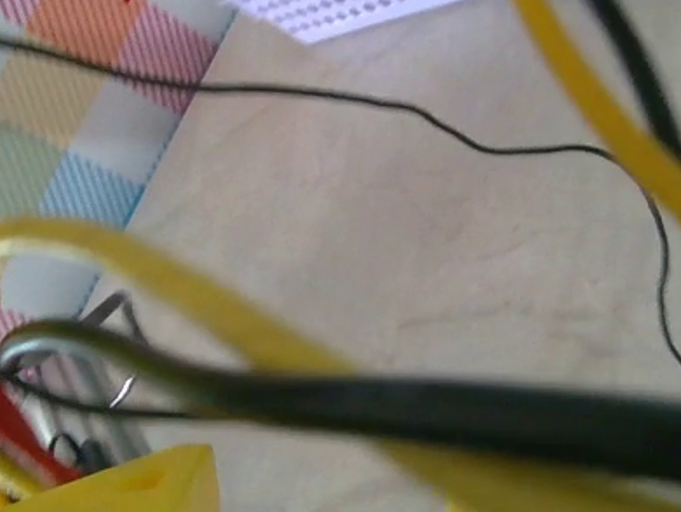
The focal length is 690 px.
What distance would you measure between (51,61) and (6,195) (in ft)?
0.457

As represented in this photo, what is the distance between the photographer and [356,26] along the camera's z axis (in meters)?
0.475

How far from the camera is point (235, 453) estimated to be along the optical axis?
0.406 m

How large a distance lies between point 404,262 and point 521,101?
100 mm

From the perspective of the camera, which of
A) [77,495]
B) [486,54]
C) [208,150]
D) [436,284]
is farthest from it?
[208,150]

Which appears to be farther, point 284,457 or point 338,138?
point 338,138

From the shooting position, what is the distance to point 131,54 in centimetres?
68.8

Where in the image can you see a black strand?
(502,417)

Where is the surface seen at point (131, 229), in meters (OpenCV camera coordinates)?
(-0.207, -0.027, 0.672)

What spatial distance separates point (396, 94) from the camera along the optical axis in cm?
42.1

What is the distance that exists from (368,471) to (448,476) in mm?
276

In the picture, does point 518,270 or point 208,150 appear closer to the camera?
point 518,270

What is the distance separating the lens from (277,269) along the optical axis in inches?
17.64

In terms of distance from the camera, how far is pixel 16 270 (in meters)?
0.688

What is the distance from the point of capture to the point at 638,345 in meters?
0.251

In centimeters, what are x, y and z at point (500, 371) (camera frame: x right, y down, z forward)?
(6.7, 4.8, 29.1)

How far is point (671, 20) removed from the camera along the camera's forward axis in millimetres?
290

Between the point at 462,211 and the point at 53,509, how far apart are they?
0.288 m
